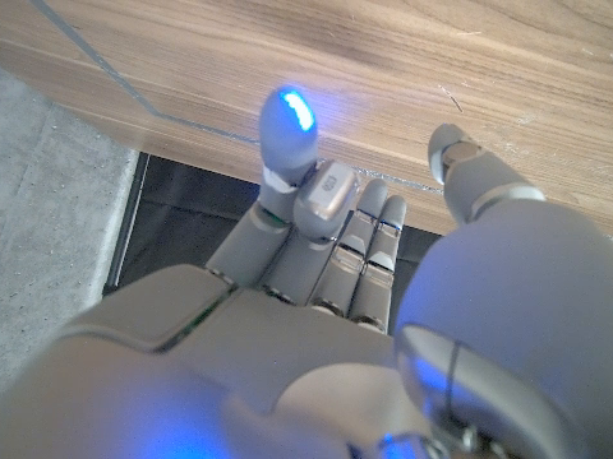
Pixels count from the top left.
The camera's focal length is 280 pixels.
Query: The spot at pixel (132,65) — depth?
Result: about 34.4cm
Query: Say the depth of the spot at pixel (363,61).
Result: about 21.8cm
Query: Camera distance of the spot at pixel (201,89)?
Result: about 34.6cm
Query: Find the distance between the spot at pixel (49,202) and the camera.
Result: about 59.8cm
Query: Depth reading at the spot at pixel (354,97)?
Result: about 26.2cm
Query: the spot at pixel (304,56) or the spot at pixel (49,38) nearer to camera
Result: the spot at pixel (304,56)
